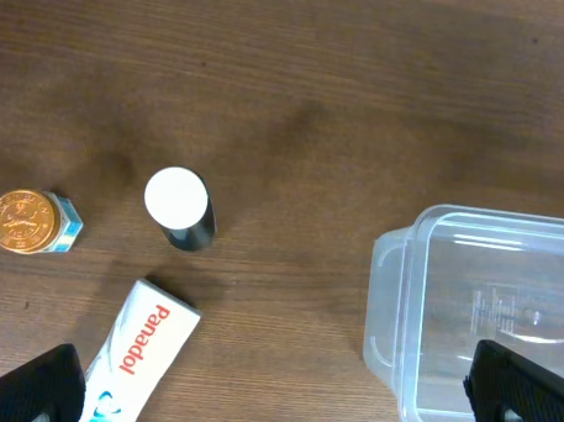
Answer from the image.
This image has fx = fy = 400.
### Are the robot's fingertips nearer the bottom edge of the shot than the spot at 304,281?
yes

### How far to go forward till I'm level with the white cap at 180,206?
4.4 in

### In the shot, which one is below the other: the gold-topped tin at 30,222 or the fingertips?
the fingertips

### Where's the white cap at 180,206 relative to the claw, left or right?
left

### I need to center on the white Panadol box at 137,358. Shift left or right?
left

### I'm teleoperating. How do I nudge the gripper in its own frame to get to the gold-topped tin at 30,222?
left: 6.0 in; down: 1.4 in; forward: 5.8 in

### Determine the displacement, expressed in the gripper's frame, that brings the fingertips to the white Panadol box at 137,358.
left: 3.7 in; down: 4.9 in; forward: 4.9 in

